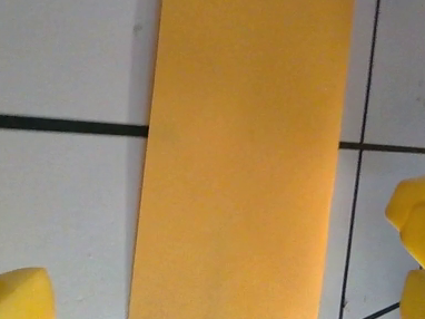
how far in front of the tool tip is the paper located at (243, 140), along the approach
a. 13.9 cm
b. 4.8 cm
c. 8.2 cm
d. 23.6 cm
c.
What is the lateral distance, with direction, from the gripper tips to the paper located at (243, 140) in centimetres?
right by 0.8 cm
